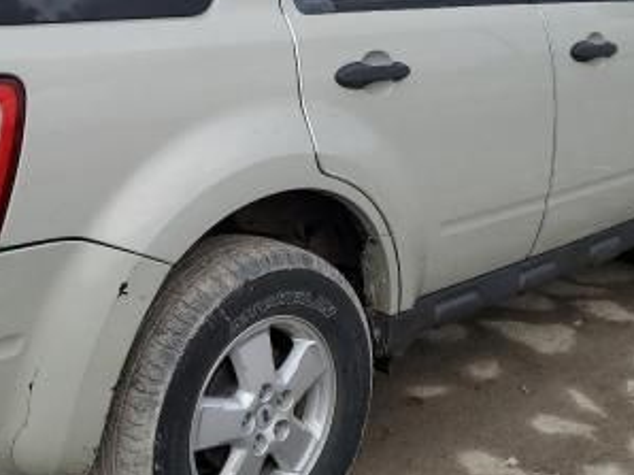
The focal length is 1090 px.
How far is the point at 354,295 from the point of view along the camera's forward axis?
2794 millimetres

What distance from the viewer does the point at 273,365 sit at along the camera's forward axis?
2.65 m

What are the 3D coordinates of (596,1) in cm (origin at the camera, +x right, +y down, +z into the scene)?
(91, -77, 359)

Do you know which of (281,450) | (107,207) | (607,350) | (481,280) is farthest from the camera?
(607,350)

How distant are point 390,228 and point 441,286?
1.28ft

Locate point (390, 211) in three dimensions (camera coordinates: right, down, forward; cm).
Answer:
(19, -7, 284)

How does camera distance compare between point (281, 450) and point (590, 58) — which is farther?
point (590, 58)

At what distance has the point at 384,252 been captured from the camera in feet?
9.53

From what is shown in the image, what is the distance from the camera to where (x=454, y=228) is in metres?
3.11

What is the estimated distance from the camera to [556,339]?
167 inches

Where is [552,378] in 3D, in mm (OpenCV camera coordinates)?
(818, 488, 3914)

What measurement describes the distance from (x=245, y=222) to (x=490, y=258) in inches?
35.8

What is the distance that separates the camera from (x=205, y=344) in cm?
240

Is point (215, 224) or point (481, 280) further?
point (481, 280)

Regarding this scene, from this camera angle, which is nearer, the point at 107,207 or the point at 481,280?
the point at 107,207

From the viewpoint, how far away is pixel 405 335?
3066mm

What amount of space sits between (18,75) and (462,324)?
105 inches

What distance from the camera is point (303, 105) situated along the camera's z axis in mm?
2565

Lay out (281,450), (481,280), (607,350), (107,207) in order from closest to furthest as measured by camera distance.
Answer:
(107,207)
(281,450)
(481,280)
(607,350)

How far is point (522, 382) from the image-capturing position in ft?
12.7

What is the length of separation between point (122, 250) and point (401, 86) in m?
0.96

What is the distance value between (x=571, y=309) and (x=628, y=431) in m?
1.05

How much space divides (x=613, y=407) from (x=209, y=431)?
5.59 ft
